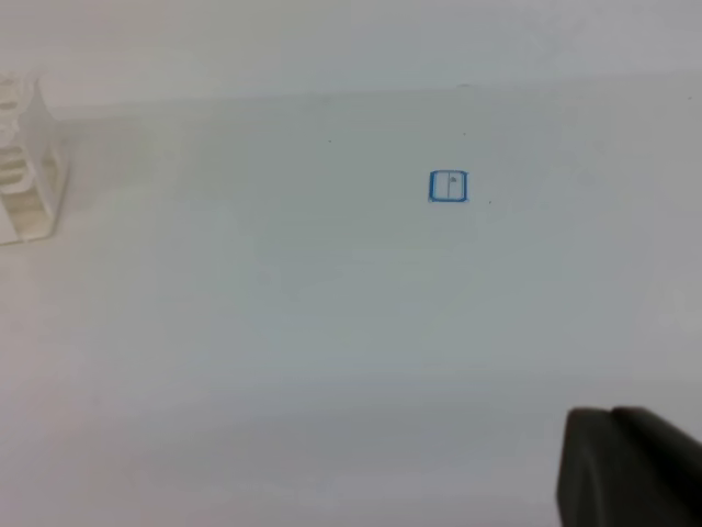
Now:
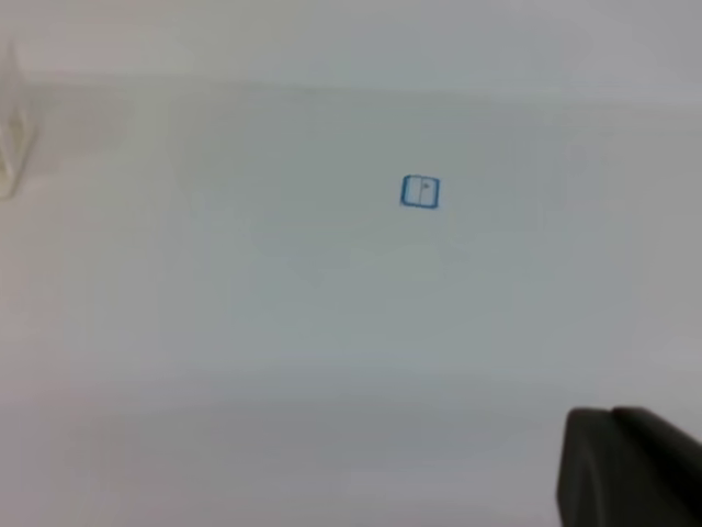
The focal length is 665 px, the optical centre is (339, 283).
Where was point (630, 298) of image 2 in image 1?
[629, 243]
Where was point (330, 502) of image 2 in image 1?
[325, 446]
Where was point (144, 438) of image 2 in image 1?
[137, 385]
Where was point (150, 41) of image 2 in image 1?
out of view
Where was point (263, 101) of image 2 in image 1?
[255, 43]
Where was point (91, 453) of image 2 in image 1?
[84, 400]
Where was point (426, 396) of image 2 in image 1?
[421, 342]
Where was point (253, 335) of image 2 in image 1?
[247, 282]
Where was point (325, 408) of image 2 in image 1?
[319, 355]
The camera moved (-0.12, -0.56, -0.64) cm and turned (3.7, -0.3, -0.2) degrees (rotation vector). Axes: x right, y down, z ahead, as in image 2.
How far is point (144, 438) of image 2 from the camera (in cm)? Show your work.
Same point in image 1: (137, 385)
Lens distortion: small
With the camera's turn undone = (137, 385) rotated by (-3.7, 0.3, 0.2) degrees = (138, 429)
Shift in y = 429 - 438 = -9 px, too small to triangulate
Depth ≈ 31.5 cm
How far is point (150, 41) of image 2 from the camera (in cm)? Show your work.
Same point in image 1: out of view, so can't triangulate
Depth ≈ 49.6 cm
